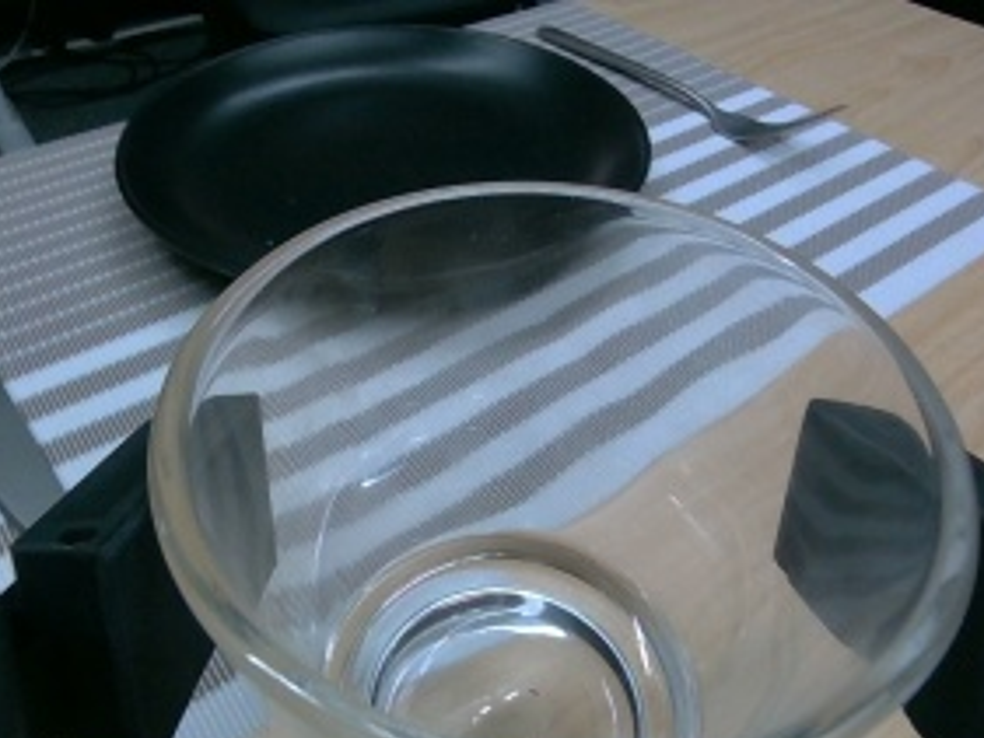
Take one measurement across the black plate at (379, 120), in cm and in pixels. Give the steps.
Real span ≈ 21.0 cm
Edges: (122, 185), (608, 82)
Span in the image = √((608 - 122)² + (185 - 82)²) = 497 px
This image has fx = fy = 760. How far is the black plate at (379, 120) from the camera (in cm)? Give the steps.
Depth = focal length · real span / span in the image = 760 · 21.0 / 497 = 32.1 cm
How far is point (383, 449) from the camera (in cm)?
12.7
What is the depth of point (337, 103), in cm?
35.6
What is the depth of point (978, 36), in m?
0.450
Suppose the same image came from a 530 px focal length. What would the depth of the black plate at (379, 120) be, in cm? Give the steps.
Depth = focal length · real span / span in the image = 530 · 21.0 / 497 = 22.4 cm
